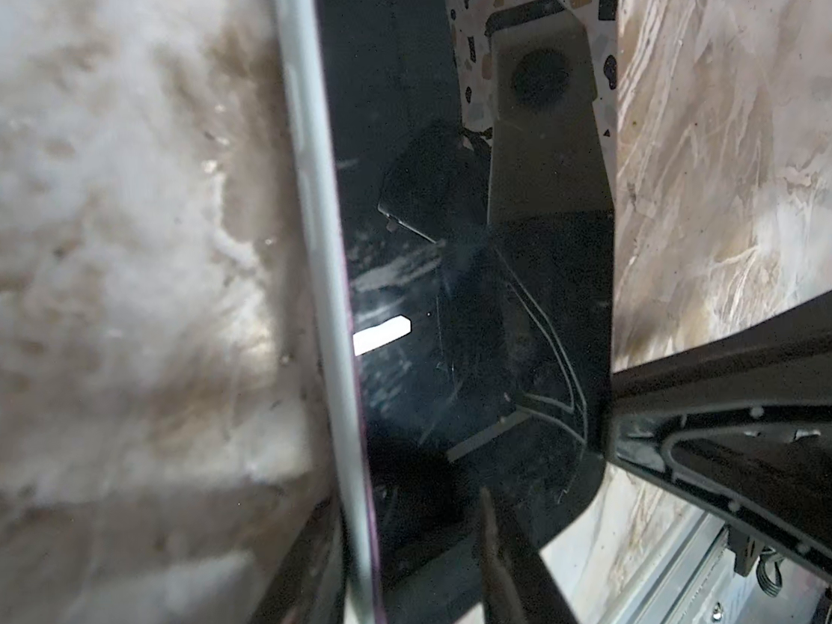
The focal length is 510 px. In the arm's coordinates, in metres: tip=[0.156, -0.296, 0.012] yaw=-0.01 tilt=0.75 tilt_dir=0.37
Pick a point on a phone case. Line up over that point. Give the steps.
Phone case: at (301, 117)
Going straight down, the gripper lands at: (403, 529)
Offset right in the image ≈ -0.014 m
Offset up in the image ≈ 0.071 m
Image right, in the arm's axes = (cos(yaw), sin(yaw)) = (cos(-0.01), sin(-0.01)) = (1.000, -0.010)
Image up, in the arm's axes = (-sin(yaw), cos(yaw)) = (0.010, 1.000)
Move = offset right × image right + offset up × image up = -0.014 × (1.000, -0.010) + 0.071 × (0.010, 1.000) = (-0.013, 0.071) m
Goal = tip + move = (0.156, -0.296) + (-0.013, 0.071) = (0.143, -0.225) m
Distance to move = √((-0.013)² + 0.071²) = 0.072 m
Lined up before the move (within 0.02 m)? 0.072 ≥ 0.02, so no
